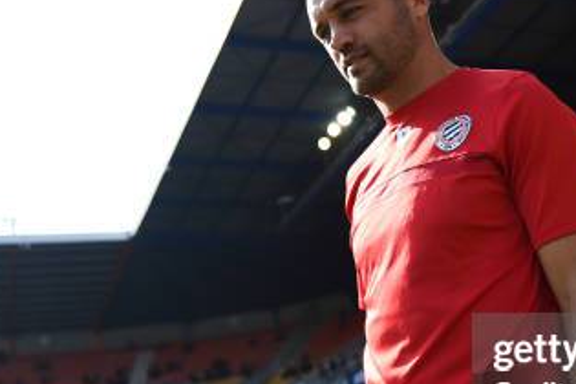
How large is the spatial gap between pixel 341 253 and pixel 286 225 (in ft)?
17.4

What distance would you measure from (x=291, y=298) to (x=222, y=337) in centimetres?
394

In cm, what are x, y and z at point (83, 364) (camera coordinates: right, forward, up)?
(-917, 3973, -779)

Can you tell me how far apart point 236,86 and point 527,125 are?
66.4 ft

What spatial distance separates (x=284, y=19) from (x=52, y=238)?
15.4 m

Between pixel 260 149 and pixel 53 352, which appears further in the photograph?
pixel 53 352

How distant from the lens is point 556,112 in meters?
1.54

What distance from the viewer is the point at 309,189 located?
26.8 metres

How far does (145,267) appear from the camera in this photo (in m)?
33.6

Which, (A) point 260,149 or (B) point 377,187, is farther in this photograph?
(A) point 260,149

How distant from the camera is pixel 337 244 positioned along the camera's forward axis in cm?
3301

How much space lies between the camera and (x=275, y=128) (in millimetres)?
24133

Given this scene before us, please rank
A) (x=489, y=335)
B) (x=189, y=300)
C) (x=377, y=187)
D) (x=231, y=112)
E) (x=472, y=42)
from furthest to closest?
1. (x=189, y=300)
2. (x=231, y=112)
3. (x=472, y=42)
4. (x=377, y=187)
5. (x=489, y=335)

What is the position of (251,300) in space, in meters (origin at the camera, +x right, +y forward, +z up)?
(-1.67, 40.15, -5.02)

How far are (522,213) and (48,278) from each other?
34115 millimetres

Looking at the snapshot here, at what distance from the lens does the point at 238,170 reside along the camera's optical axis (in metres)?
26.4

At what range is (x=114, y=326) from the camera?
41.0 m

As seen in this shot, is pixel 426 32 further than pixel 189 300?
No

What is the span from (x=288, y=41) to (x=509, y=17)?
4909 millimetres

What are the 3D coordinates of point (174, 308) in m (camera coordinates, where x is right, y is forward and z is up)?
(-5.05, 39.39, -5.23)

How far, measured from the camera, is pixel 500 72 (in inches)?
66.6

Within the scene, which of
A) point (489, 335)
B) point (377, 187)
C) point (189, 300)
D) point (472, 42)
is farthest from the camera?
point (189, 300)

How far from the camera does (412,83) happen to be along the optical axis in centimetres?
185
